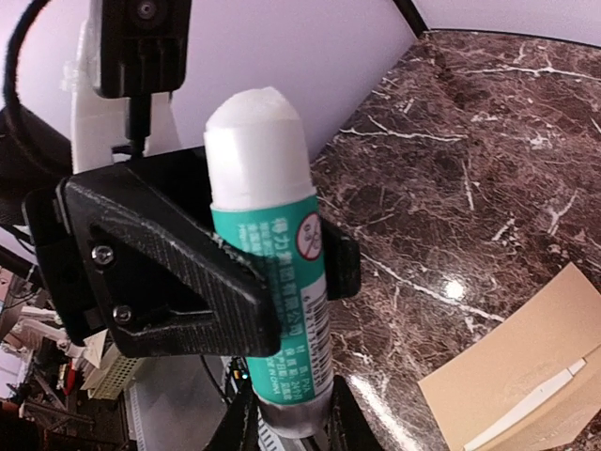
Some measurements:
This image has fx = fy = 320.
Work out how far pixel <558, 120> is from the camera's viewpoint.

32.6 cm

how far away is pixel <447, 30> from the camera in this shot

58.2 cm

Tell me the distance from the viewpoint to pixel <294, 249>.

6.2 cm

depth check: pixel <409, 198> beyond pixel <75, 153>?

yes

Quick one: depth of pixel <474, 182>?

39.0 cm

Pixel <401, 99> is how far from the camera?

57.4 cm

